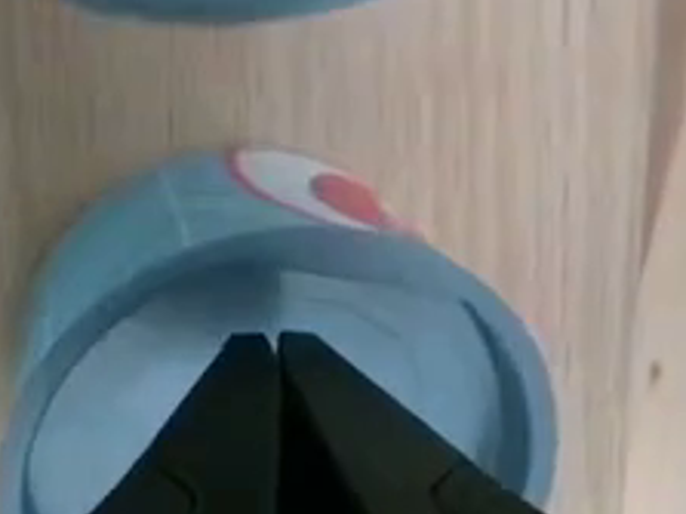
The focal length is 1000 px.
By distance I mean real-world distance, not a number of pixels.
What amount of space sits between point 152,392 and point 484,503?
5.6 cm

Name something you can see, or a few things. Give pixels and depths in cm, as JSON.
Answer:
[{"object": "short blue-topped can", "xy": [404, 312], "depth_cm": 11.9}]

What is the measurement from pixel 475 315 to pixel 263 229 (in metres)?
0.03

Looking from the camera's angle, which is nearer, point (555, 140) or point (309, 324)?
point (309, 324)

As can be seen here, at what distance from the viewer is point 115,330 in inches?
4.41

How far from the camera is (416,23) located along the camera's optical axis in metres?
0.14

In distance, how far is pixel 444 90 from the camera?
0.468 feet

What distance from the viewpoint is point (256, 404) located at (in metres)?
0.09

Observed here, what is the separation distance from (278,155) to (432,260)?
33 mm

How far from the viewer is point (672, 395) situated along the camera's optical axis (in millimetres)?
225

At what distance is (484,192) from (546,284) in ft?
0.06

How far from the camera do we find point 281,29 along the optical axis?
13.3 cm

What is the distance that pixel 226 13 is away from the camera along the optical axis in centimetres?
7.1

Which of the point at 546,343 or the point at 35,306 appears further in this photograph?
the point at 546,343

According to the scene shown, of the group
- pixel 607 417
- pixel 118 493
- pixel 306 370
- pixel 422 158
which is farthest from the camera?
pixel 607 417

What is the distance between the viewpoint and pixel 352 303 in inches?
4.66

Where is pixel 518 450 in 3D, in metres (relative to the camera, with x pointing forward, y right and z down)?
(0.124, 0.020, 0.023)

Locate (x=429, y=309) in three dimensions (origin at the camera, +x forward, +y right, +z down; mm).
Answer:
(118, 9, 6)
